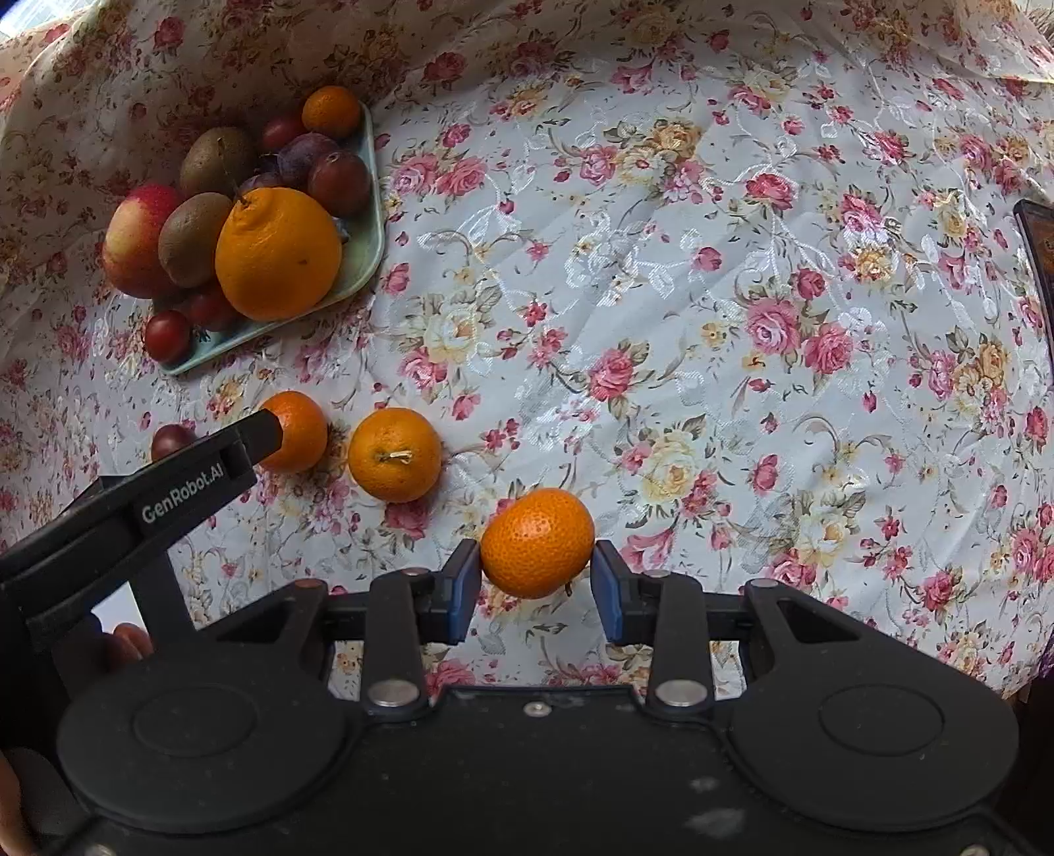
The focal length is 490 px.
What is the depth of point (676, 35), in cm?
21.2
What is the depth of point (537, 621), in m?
0.213
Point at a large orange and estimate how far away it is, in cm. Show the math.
Position in the image: (535, 545)
Edge pixels: (490, 579), (586, 509)
Apparent size = sqrt((586 - 490)^2 + (579 - 509)^2) = 119 px
Real size ≈ 3.3 cm
Depth = focal length * real size / apparent size = 490 * 3.3 / 119 = 13.6 cm
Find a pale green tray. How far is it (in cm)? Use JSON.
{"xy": [363, 247], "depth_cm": 23.6}
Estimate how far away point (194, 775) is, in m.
0.033
